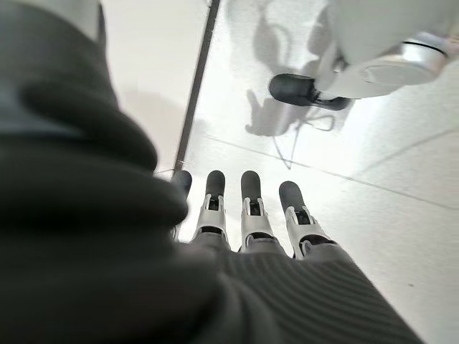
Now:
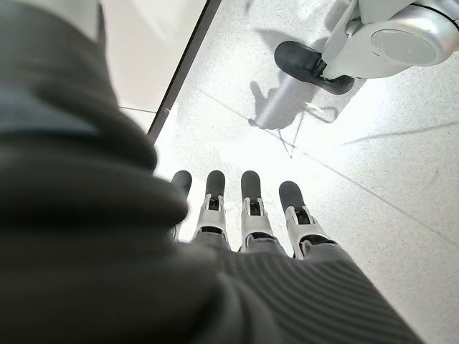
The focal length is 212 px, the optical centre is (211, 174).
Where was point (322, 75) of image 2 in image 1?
[318, 98]
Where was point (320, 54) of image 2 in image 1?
[312, 80]
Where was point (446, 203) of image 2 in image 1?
out of view
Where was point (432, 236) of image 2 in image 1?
out of view
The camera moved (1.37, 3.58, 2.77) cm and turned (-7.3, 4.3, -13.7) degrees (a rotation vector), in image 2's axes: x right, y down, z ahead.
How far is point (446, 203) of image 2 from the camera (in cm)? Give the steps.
Same point in image 1: out of view, so can't triangulate
Depth ≈ 44.5 cm
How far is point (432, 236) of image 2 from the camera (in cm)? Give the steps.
Same point in image 1: out of view, so can't triangulate
Depth ≈ 46.4 cm
